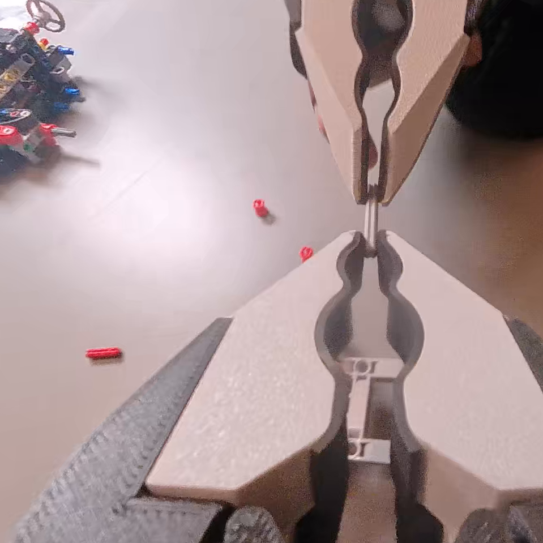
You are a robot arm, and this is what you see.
Which object lies further away from the lens, the grey Technic beam at (359, 407) or the surface at (266, 58)? the surface at (266, 58)
Camera distance of the surface at (461, 258)? I need it in centimeters. about 22.2 centimeters
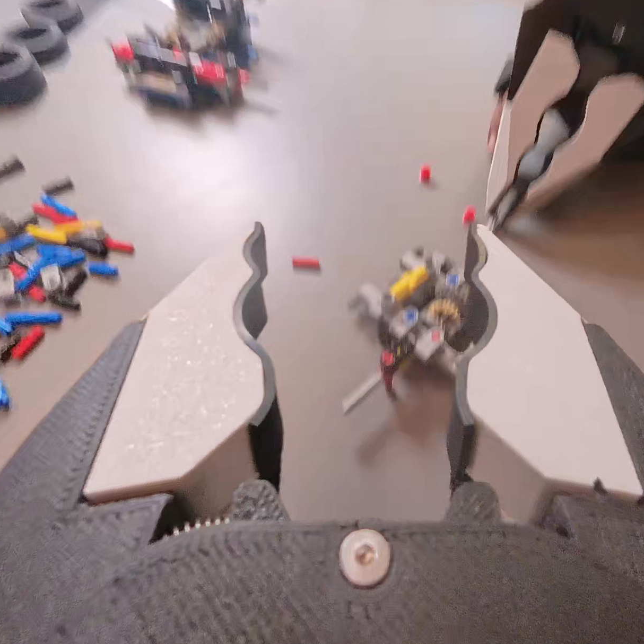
Which object lies further away from the lens, the larger dark chassis at (189, 64) or the assembly at (418, 312)? the larger dark chassis
Camera distance of the surface at (9, 62)? I need it in centimeters. about 31.4 centimeters
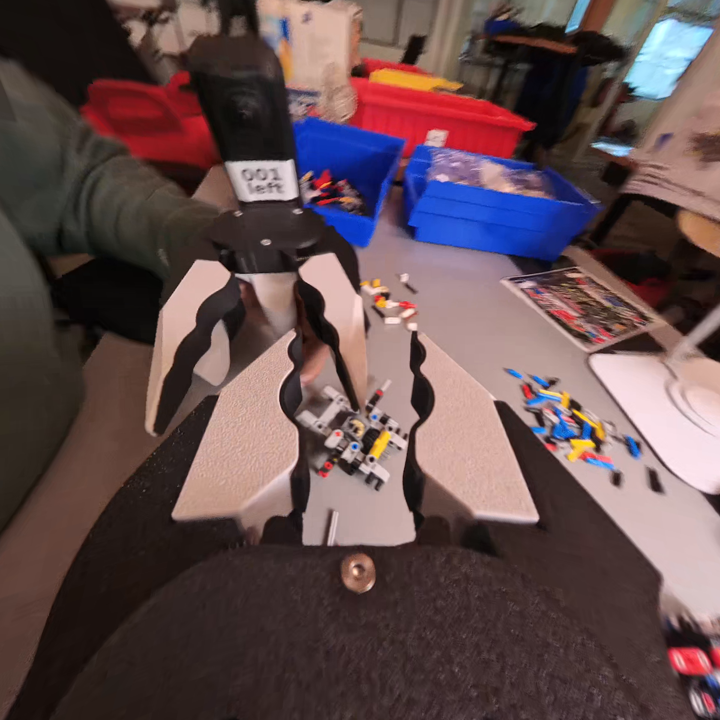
Which object lies further away from the lens, the booklet at (576, 308) or the grey table at (487, 350)? the booklet
Camera distance of the thin grey axle at (333, 526)? I need it in centimeters. about 21.4 centimeters
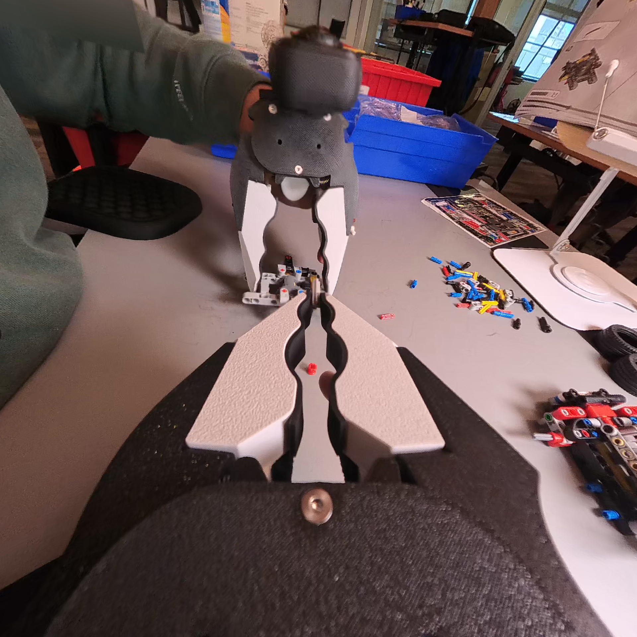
Which object lies further away from the lens, the surface at (521, 142) or the booklet at (482, 219)? the surface at (521, 142)
Camera distance of the surface at (619, 565)? I need it in centimeters. about 17.0 centimeters
